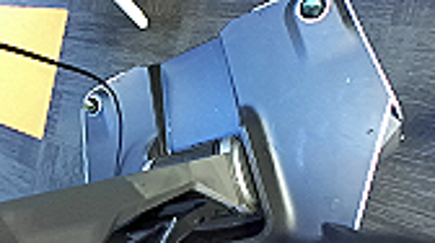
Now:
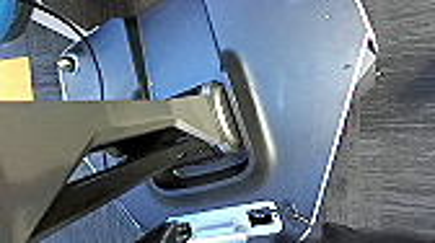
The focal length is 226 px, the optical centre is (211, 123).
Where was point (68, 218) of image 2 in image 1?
out of view
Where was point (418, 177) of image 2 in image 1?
out of view
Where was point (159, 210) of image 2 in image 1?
hidden
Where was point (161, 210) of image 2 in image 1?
hidden
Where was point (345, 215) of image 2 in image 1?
out of view
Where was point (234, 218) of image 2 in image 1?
out of view
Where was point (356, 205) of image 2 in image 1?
out of view
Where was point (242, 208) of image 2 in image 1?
out of view
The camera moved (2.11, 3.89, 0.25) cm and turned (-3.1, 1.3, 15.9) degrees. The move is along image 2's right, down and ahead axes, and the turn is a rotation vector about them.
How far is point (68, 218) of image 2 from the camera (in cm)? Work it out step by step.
In image 1: out of view, so can't triangulate
Depth ≈ 13.9 cm
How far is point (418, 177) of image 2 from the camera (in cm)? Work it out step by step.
In image 1: out of view, so can't triangulate
Depth ≈ 55.9 cm
